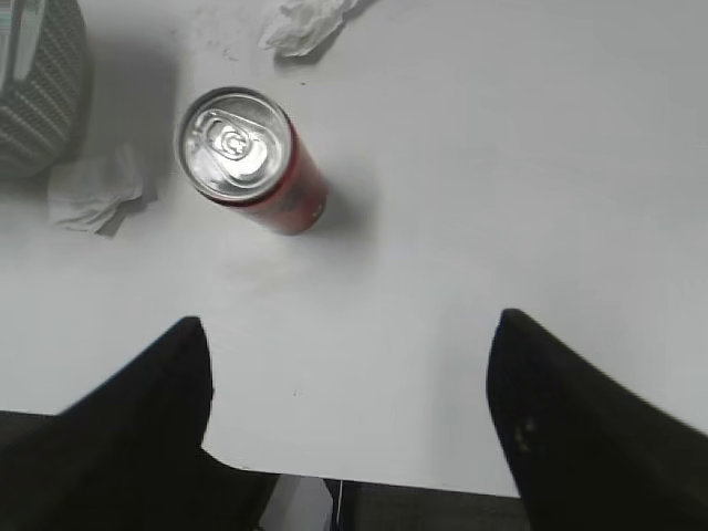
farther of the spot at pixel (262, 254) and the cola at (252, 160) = spot at pixel (262, 254)
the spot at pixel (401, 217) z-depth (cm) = 37.2
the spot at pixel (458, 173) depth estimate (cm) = 37.1
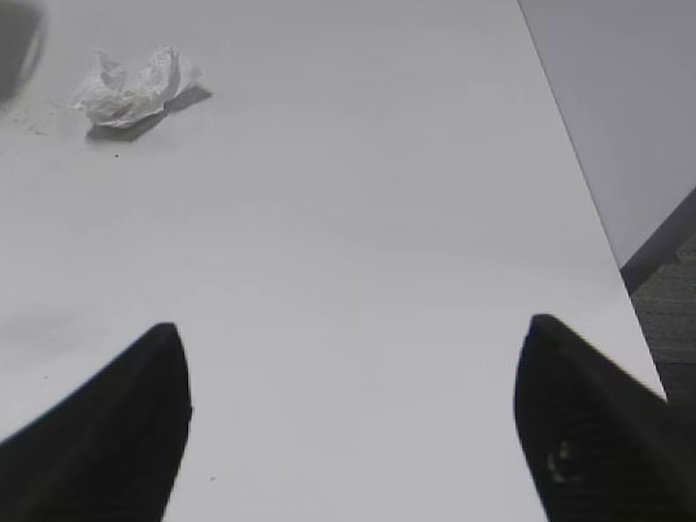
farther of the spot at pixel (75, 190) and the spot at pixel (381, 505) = spot at pixel (75, 190)
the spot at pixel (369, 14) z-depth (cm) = 57.8
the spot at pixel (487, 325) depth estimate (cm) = 40.3
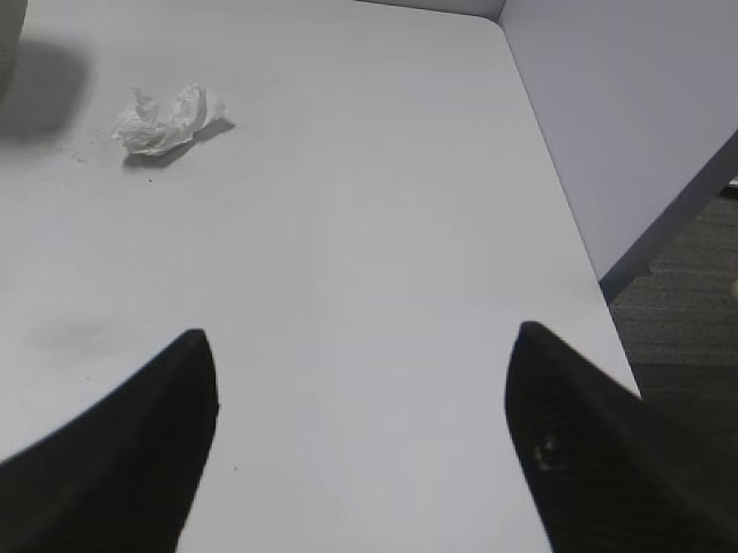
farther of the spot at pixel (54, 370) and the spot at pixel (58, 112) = spot at pixel (58, 112)
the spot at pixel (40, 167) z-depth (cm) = 42.9
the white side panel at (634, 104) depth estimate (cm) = 42.0
